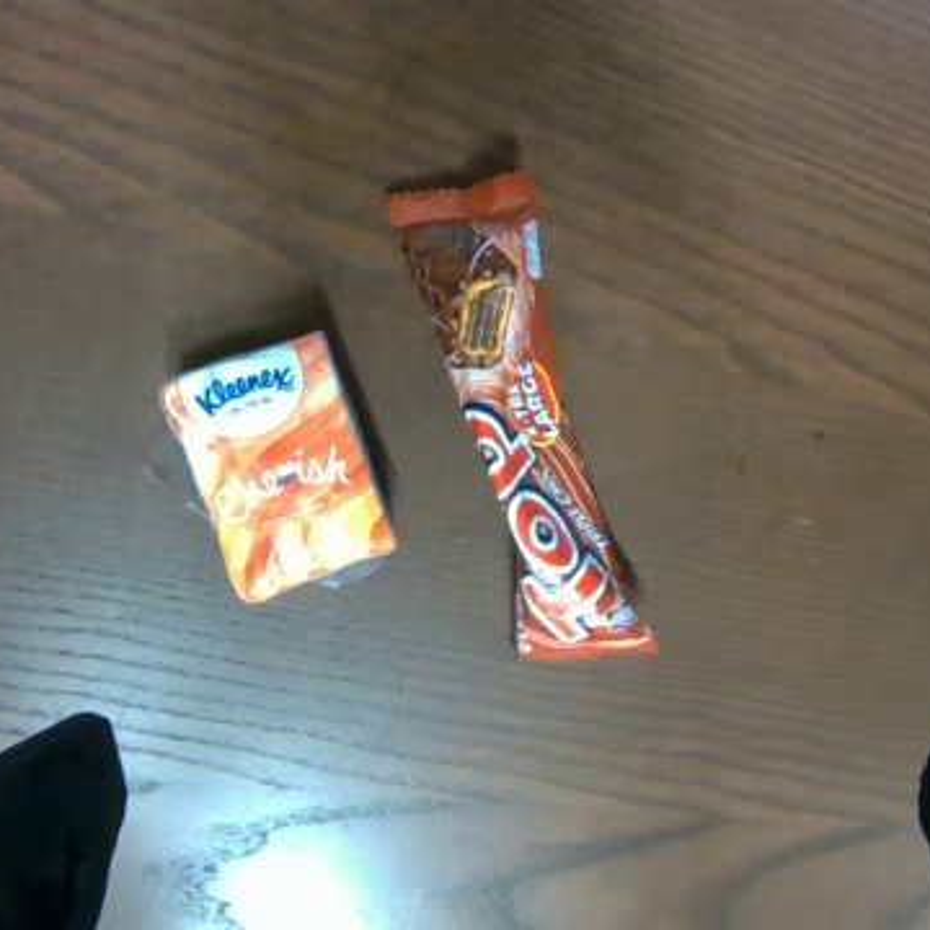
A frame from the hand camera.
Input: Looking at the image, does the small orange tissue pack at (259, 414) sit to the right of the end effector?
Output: nope
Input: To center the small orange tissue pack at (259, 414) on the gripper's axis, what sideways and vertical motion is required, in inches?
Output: 3.1 left / 1.0 down
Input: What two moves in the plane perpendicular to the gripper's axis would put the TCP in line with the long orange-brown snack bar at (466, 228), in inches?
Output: 0.7 left / 0.8 up
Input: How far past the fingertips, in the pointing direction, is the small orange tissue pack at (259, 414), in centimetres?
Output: 16.6
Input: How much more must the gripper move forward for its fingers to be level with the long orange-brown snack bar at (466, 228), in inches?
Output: 8.4
